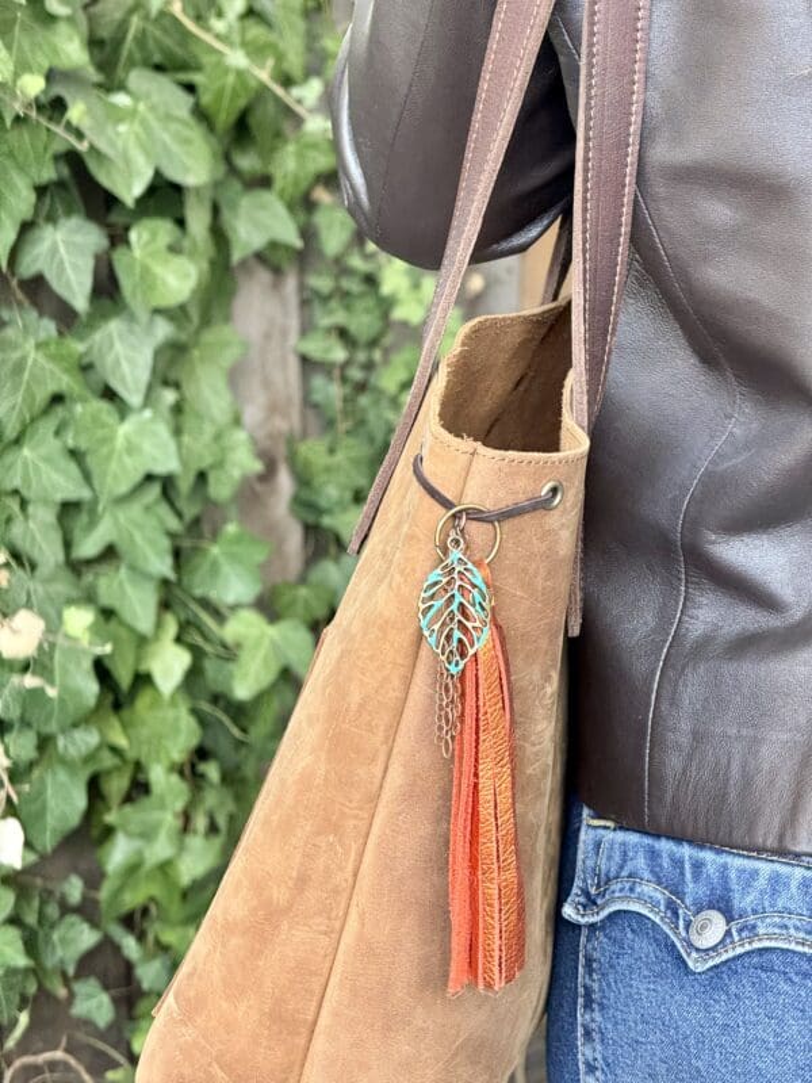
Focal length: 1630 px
Estimate the camera's range to the spot at x=356, y=923.
[A] 108.6 centimetres
[B] 61.9 centimetres
[C] 35.2 centimetres
Answer:
[B] 61.9 centimetres
Find the distance between the turquoise patina leaf charm near x=455, y=608 and the camera.
[A] 57.6 centimetres
[B] 105.0 centimetres
[C] 191.4 centimetres
[D] 31.6 centimetres
Answer:
[A] 57.6 centimetres
Depth reading at the orange tassel near x=485, y=826?
[A] 119.1 centimetres
[B] 59.0 centimetres
Answer:
[B] 59.0 centimetres
Work out how far the leather cord loop near x=497, y=513 is from the camera's viewpoint.
[A] 97.2 centimetres
[B] 57.3 centimetres
Answer:
[B] 57.3 centimetres
